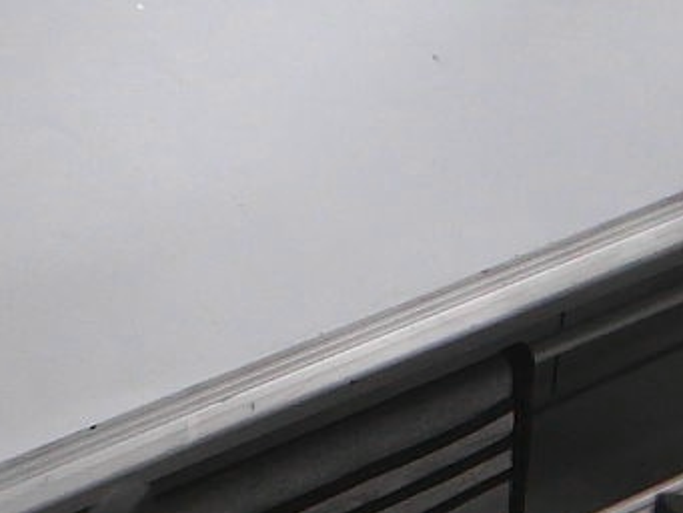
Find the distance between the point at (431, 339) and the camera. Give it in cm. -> Depth: 32.8 centimeters.
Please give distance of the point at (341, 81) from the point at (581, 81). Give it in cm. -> ~8.2 centimeters
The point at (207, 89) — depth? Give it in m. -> The camera is 0.291 meters from the point at (207, 89).
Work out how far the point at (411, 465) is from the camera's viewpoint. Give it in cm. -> Looks like 46.3 centimeters.
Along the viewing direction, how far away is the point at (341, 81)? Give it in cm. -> Roughly 30.0 centimeters.
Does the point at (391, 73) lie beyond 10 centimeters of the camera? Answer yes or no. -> yes
